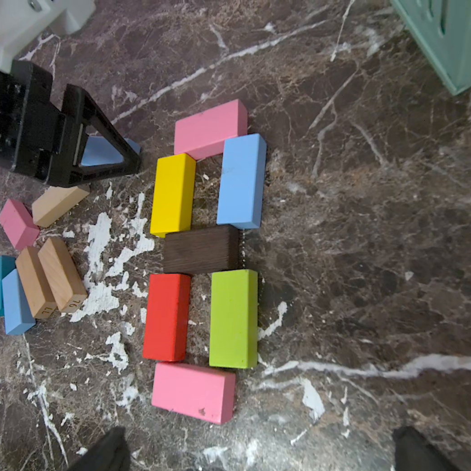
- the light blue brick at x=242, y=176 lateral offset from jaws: Left 13 mm
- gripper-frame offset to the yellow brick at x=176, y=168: Left 68 mm, then up 48 mm, then forward 190 mm
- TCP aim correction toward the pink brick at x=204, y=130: Left 45 mm, then up 74 mm
